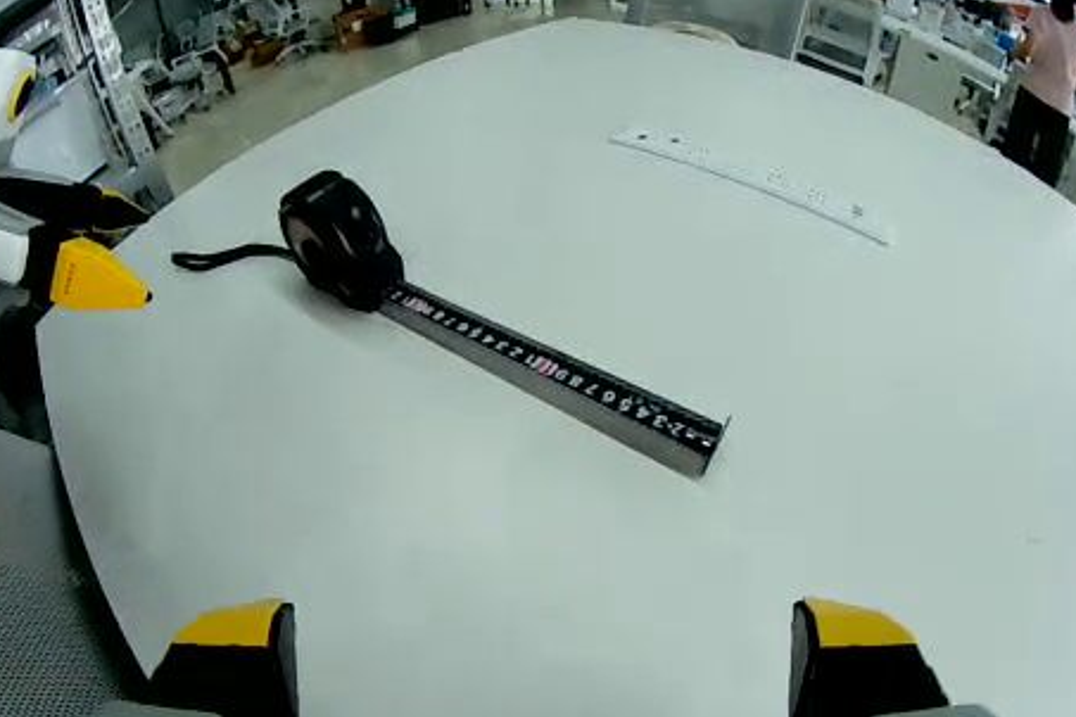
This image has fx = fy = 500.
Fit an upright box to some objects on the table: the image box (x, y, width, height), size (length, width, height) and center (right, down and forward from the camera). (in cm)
black tape measure: [171, 171, 553, 306], [38.6, 7.7, 8.2], [-8.3, -4.1, 28.4] cm

